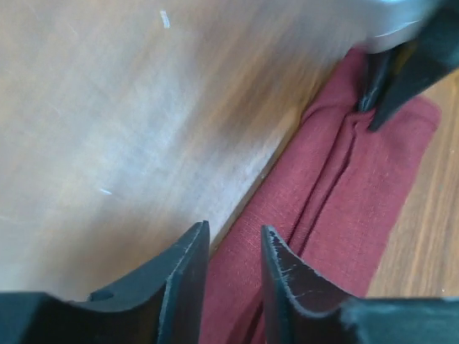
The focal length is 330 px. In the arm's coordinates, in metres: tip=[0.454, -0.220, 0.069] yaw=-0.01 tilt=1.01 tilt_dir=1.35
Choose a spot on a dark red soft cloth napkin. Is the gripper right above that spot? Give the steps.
Dark red soft cloth napkin: at (333, 193)
Where the gripper would land: (208, 229)
Error right in the picture ~ 0.083 m
Error up in the picture ~ 0.024 m
Picture right, in the arm's axes = (cos(yaw), sin(yaw)) = (cos(-0.01), sin(-0.01)) = (1.000, -0.010)
Picture up, in the arm's axes = (-sin(yaw), cos(yaw)) = (0.010, 1.000)
Move = error right * picture right + error up * picture up = 0.083 * (1.000, -0.010) + 0.024 * (0.010, 1.000) = (0.083, 0.023) m
Goal = tip + move = (0.454, -0.220) + (0.083, 0.023) = (0.537, -0.197) m
Length of the move = sqrt(0.083**2 + 0.023**2) = 0.086 m
Lined up (within 0.02 m)? 0.086 >= 0.02, so no
